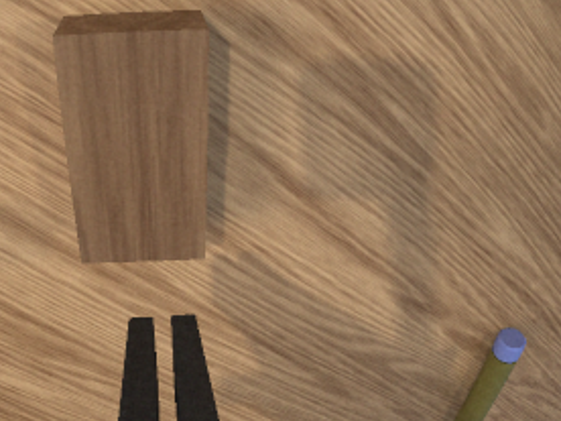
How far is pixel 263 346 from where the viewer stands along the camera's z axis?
0.194m

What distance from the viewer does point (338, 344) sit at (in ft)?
0.663

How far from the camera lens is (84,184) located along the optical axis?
0.120 metres

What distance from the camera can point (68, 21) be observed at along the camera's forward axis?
4.28 inches

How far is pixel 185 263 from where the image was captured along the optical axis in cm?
16.3

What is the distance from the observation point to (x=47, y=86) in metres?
0.122

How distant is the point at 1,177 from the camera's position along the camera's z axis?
0.133 meters

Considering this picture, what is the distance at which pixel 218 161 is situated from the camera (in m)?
0.145
